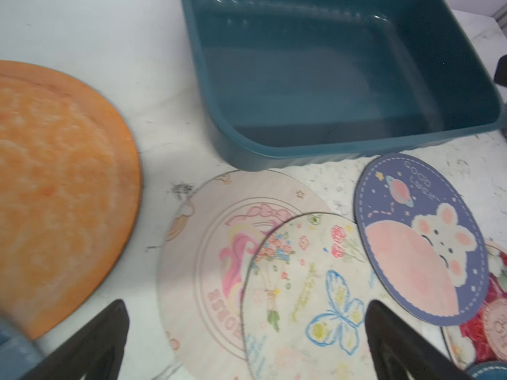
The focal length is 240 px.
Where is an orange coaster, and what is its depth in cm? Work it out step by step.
Location: (29, 167)
Endpoints: (30, 64), (30, 336)
Size in pixels = 336 − 64 = 272 px
Real size ≈ 20.0 cm
Depth = focal length × real size / size in pixels = 240 × 20.0 / 272 = 17.6 cm
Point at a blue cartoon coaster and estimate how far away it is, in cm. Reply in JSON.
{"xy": [417, 227], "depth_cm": 27.1}
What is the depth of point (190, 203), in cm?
20.9
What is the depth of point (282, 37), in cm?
30.4
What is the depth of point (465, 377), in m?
0.062
